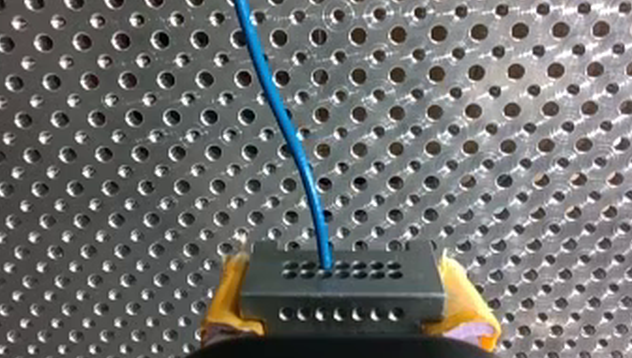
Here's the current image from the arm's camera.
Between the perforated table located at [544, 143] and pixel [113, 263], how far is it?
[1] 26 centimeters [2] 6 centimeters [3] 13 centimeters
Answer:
[1]
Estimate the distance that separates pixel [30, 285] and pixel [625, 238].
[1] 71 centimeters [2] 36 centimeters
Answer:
[2]
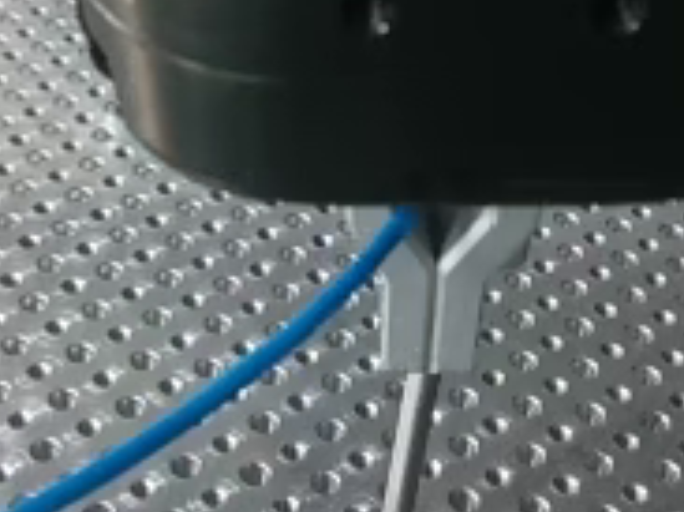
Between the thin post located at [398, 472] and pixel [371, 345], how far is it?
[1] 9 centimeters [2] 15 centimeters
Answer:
[1]
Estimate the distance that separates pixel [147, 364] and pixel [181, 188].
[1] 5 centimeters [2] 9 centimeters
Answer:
[2]
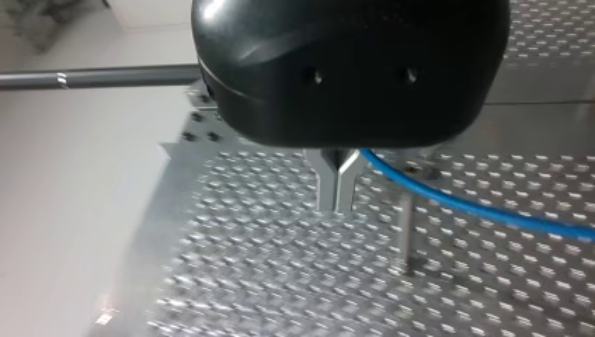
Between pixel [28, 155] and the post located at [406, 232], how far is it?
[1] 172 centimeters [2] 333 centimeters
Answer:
[1]
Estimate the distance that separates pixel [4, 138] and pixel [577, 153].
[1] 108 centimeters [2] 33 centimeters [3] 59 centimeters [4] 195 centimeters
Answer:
[4]
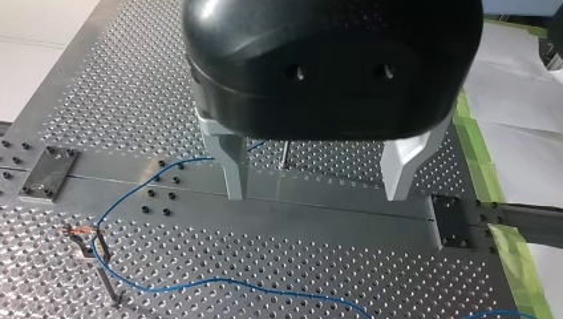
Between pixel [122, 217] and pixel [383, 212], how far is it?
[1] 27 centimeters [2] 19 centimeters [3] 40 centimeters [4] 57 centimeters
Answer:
[3]
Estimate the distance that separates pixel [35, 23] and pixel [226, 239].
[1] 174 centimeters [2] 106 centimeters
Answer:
[1]
